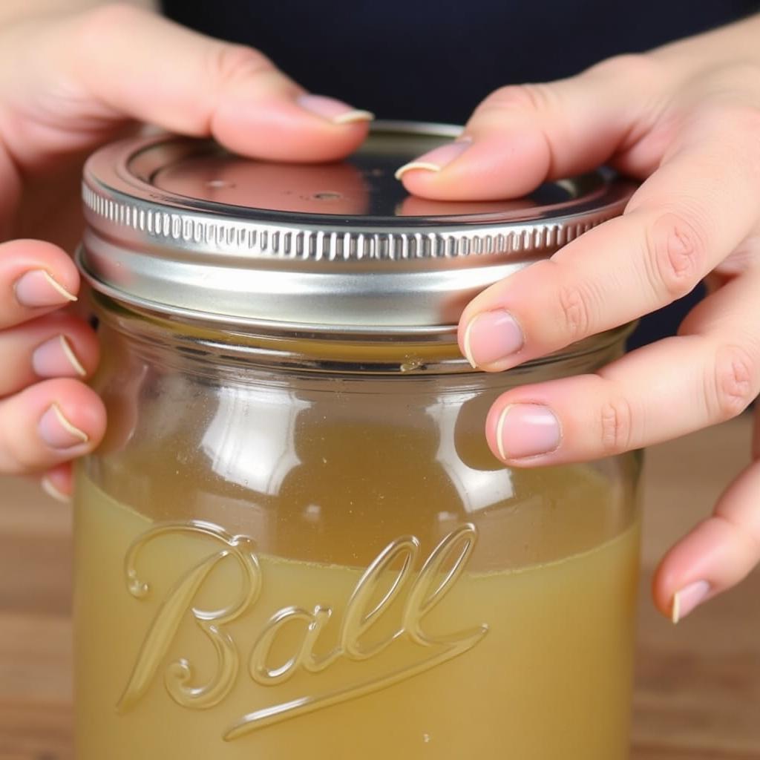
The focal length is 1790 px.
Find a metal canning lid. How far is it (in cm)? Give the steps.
Position in the image: (313, 235)
Endpoints: (85, 235), (617, 213)
Size in pixels = √((617 − 85)² + (235 − 213)²) = 532 px
Real size ≈ 8.7 cm
Distance from the camera = focal length × real size / size in pixels = 1790 × 8.7 / 532 = 29.3 cm
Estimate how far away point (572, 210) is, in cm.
30.0
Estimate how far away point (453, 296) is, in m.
0.288
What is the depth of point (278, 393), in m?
0.298
